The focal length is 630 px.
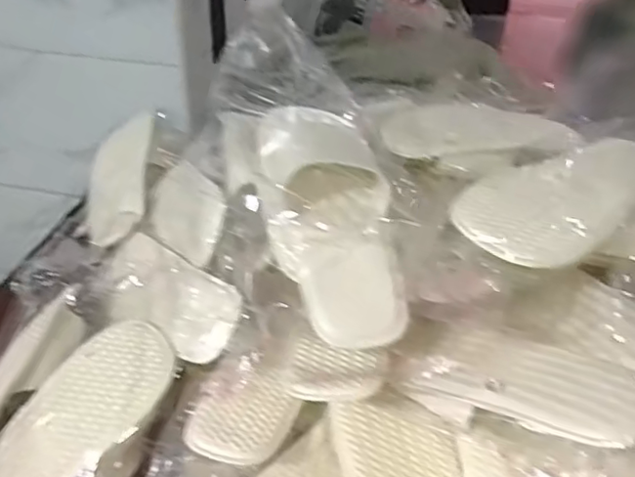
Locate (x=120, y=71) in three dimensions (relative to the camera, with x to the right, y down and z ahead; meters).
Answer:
(-0.663, -0.561, 2.117)

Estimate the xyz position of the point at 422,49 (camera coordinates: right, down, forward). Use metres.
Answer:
(0.363, -0.654, 2.176)

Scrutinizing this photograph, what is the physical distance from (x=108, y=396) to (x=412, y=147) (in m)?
0.352

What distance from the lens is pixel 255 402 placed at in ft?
1.707

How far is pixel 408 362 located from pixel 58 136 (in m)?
1.956

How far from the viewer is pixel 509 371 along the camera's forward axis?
0.448m

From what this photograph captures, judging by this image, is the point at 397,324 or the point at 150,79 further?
the point at 150,79

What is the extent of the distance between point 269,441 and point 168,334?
0.466 feet

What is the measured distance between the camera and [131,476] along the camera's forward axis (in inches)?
21.76

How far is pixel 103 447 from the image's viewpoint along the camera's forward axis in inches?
20.38

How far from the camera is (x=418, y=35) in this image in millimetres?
2313

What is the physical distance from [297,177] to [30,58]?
1783 mm

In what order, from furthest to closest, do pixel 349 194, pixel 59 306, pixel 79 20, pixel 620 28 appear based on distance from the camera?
pixel 620 28 > pixel 79 20 > pixel 59 306 > pixel 349 194

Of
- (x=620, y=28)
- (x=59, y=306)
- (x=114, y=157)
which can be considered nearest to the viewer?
(x=59, y=306)

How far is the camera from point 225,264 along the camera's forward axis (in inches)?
21.23

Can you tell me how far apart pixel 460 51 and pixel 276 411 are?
187.1cm

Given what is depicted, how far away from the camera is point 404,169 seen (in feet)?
1.885

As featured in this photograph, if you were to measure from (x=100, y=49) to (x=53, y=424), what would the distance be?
5.326ft

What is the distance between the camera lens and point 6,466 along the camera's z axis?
0.525 m

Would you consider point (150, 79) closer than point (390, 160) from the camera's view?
No

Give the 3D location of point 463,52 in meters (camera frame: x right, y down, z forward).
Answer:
(0.496, -0.632, 2.137)

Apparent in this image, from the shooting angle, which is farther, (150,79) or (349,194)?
(150,79)

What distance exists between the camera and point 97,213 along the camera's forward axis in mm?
752
